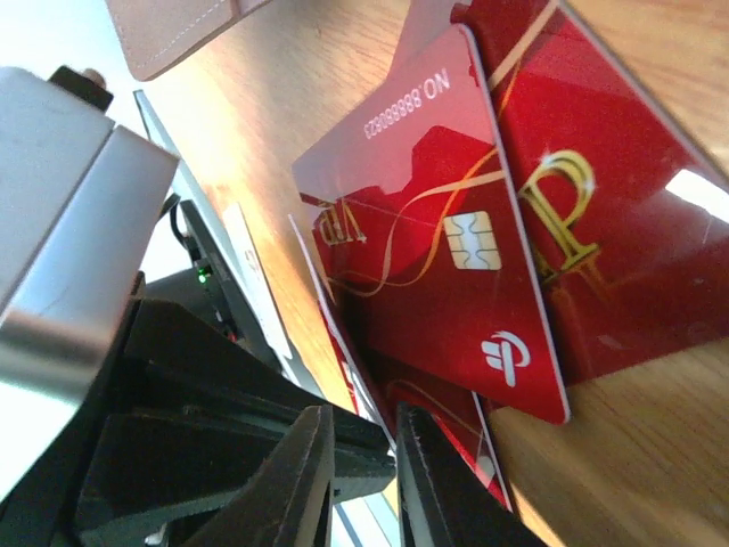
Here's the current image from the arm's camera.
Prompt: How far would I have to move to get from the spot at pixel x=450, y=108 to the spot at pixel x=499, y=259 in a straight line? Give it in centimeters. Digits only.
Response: 2.2

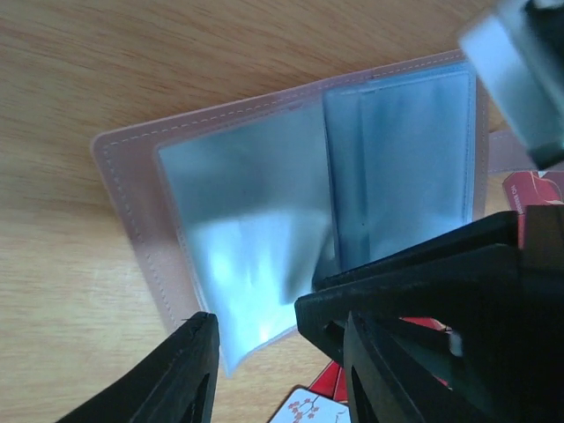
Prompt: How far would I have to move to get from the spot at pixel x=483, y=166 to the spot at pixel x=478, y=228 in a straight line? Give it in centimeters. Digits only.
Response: 7.6

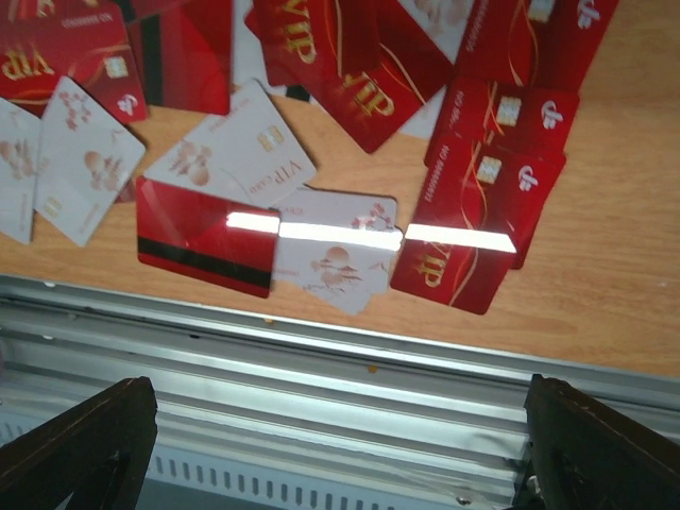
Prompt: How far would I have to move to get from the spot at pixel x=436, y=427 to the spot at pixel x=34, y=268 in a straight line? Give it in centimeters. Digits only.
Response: 27.8

